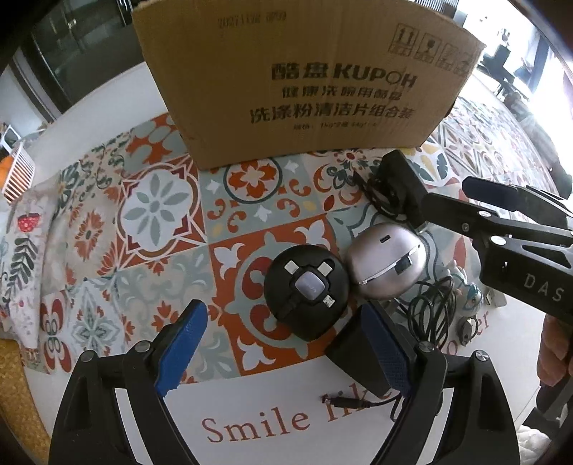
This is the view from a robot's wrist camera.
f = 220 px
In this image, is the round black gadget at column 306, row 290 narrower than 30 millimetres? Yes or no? No.
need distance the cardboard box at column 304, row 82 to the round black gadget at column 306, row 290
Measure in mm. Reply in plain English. The straight-line distance between the cardboard box at column 304, row 82 and the round black gadget at column 306, row 290 is 125 millimetres.
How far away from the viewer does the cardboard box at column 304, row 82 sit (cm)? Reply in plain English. Seen from the camera, the cardboard box at column 304, row 82 lies at a depth of 10.7 centimetres.
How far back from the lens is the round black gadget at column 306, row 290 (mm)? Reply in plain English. Seen from the camera, the round black gadget at column 306, row 290 lies at a depth of 122 millimetres.
